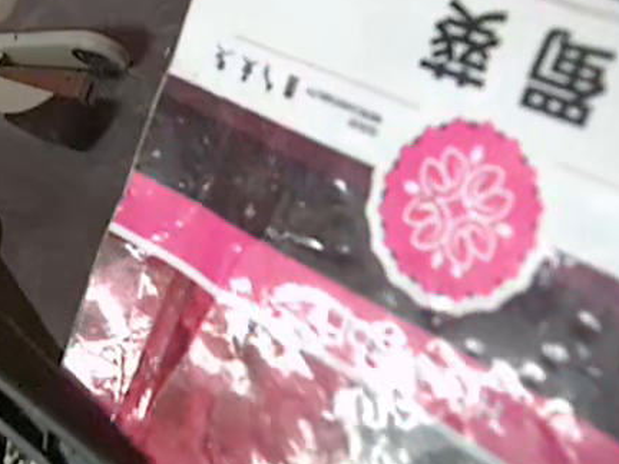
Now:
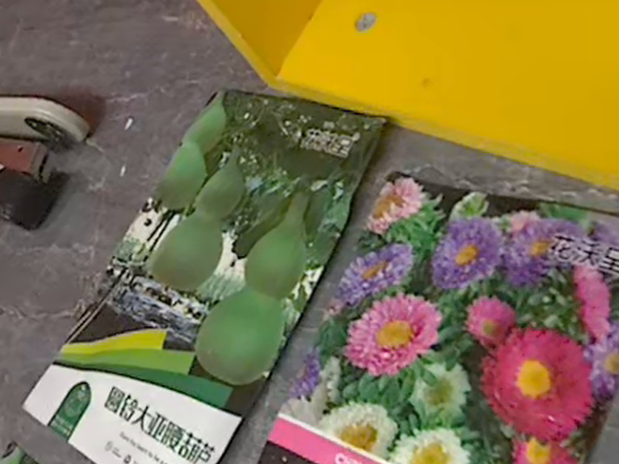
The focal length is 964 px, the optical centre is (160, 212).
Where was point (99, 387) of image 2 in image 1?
hidden
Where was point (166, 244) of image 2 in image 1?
hidden
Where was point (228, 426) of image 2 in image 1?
hidden
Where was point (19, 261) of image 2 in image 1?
[69, 180]
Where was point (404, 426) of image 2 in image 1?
hidden
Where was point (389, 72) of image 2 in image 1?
out of view
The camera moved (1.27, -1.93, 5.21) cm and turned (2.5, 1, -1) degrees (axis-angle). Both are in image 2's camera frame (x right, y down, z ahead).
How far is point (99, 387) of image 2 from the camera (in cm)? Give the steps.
Same point in image 1: hidden, so can't triangulate
Depth by eye ≈ 43.7 cm
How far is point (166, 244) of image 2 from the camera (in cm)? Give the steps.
Same point in image 1: hidden, so can't triangulate
Depth by eye ≈ 45.7 cm
